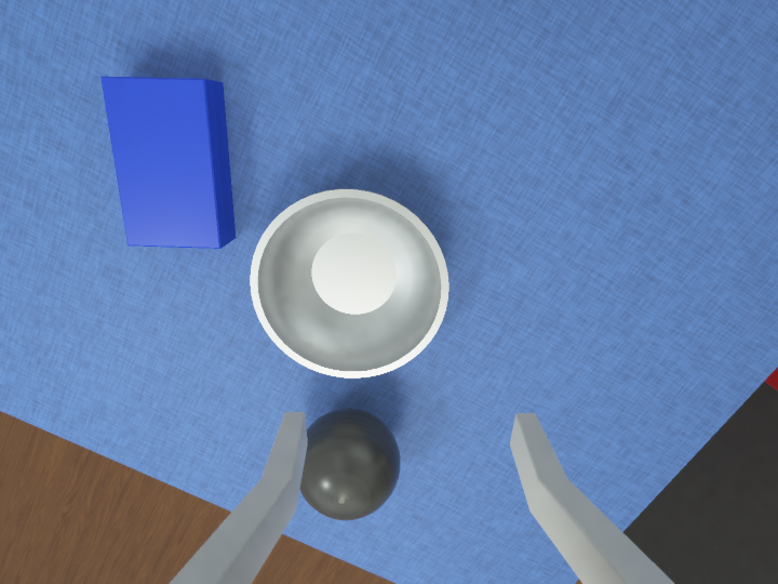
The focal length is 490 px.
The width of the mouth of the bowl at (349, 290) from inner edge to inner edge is 0.11 metres.
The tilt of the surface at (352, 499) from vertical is 80 degrees.
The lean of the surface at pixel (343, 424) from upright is 10 degrees.
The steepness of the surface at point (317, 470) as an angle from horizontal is 38 degrees.
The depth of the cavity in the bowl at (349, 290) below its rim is 0.03 metres.
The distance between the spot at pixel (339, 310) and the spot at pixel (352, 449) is 0.09 metres.
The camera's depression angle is 70 degrees.
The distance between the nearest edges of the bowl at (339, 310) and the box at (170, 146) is 0.02 metres.
